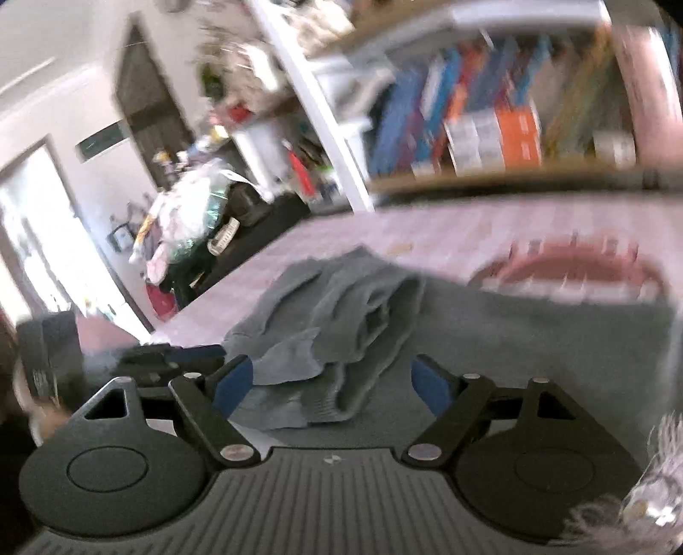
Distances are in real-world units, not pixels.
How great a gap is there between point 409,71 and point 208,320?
1.743 ft

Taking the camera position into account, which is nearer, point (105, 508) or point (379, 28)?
point (105, 508)

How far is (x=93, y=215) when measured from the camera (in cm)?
203.0

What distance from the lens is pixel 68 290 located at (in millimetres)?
2089

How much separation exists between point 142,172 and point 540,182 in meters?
2.738

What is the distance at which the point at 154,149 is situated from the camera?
1.925m

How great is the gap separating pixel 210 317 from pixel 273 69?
1.656 feet

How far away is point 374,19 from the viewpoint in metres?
0.355

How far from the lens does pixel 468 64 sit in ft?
1.223

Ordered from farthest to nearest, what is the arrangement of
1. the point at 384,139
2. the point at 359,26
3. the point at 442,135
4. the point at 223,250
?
1. the point at 223,250
2. the point at 384,139
3. the point at 442,135
4. the point at 359,26

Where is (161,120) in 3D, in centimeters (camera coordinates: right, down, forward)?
(-106.0, -103.0, 160.8)

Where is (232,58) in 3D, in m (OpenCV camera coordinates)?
(-0.218, -0.505, 0.558)

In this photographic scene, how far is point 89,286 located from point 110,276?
267 millimetres

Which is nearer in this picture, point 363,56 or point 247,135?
point 363,56

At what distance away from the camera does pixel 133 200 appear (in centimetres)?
221.1

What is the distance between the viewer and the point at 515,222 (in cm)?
33.4

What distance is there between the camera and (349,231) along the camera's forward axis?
54.3 centimetres
